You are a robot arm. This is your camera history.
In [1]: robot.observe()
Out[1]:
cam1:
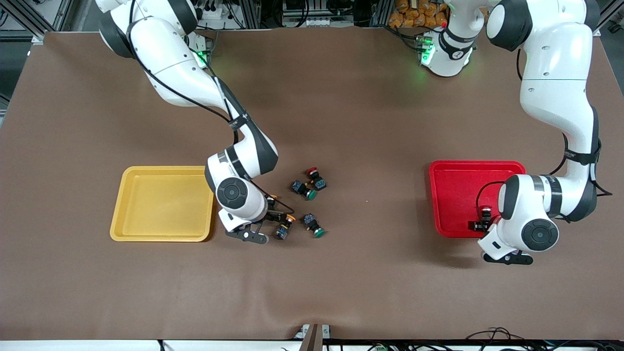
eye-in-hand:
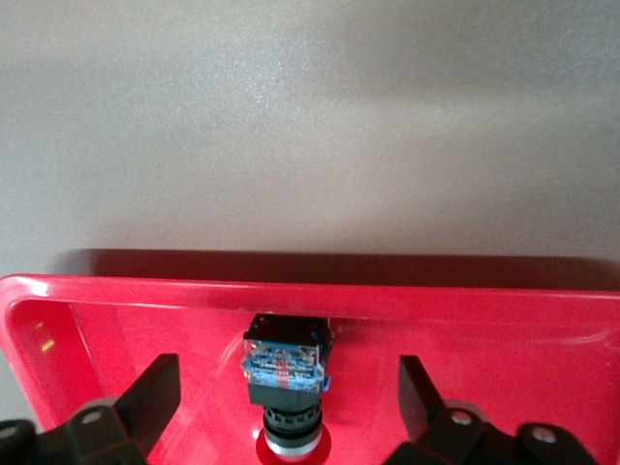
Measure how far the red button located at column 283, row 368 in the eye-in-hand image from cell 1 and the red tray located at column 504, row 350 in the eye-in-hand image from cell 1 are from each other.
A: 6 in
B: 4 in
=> B
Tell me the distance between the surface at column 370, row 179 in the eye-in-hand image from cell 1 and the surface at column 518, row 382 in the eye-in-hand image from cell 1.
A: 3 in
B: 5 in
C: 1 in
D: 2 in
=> B
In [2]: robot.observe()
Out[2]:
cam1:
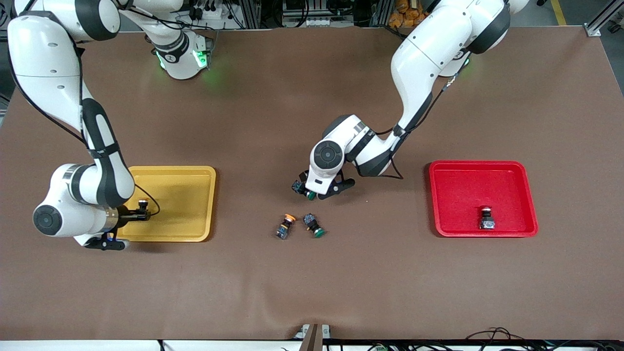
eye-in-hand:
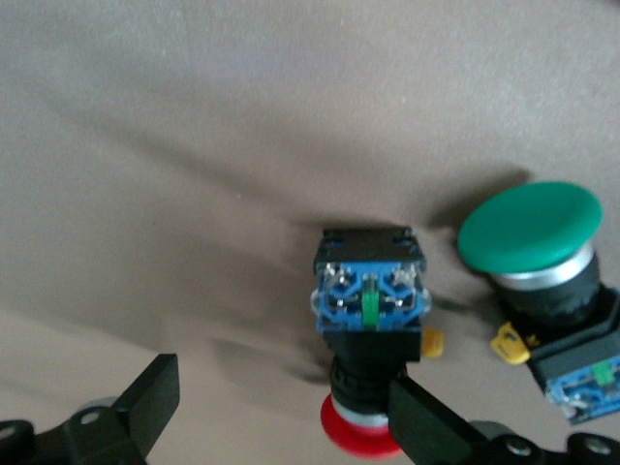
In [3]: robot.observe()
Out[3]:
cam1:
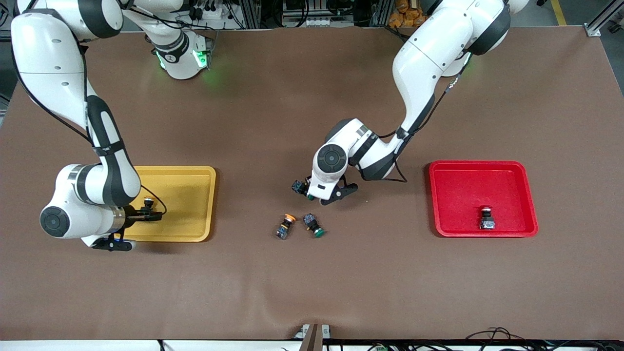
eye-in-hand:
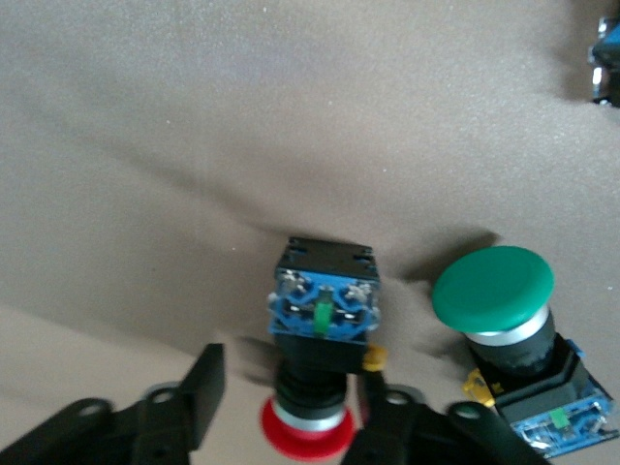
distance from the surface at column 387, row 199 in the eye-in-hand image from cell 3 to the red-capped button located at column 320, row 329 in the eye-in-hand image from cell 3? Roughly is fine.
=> 2 in
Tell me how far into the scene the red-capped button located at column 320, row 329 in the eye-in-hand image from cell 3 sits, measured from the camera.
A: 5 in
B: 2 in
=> A
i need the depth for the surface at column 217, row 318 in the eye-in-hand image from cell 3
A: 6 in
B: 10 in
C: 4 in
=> A
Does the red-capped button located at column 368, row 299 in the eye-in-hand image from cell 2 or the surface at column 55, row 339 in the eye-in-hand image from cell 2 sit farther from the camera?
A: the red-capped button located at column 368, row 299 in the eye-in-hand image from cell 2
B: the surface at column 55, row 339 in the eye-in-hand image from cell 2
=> B
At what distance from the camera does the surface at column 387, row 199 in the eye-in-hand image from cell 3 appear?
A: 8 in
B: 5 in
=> B
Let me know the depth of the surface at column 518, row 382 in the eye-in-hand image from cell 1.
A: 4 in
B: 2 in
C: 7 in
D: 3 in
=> C
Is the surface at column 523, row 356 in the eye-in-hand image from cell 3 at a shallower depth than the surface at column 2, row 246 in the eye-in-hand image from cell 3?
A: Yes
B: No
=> A
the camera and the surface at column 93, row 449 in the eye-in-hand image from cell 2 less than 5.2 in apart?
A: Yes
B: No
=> A
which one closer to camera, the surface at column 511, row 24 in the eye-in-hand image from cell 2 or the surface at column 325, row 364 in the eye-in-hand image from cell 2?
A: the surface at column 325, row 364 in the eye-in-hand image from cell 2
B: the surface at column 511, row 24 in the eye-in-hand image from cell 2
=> B
